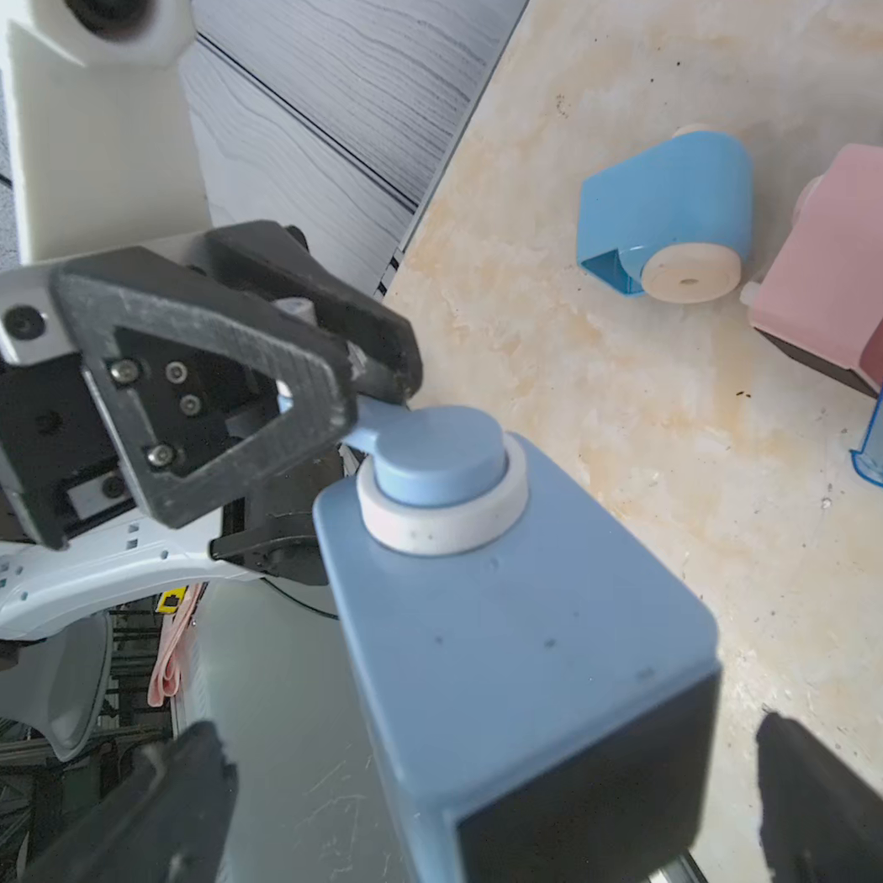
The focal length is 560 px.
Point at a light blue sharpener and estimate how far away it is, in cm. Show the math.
Position in the image: (532, 646)
Opposite edges: (356, 678), (690, 591)
Size in the image = √((690 - 356)² + (678 - 591)²) = 345 px
Physical size ≈ 4.9 cm
Depth = focal length × physical size / size in the image = 560 × 4.9 / 345 = 8.0 cm
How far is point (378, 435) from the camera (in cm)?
10.8
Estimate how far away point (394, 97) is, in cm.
54.8
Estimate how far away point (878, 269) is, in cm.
20.2
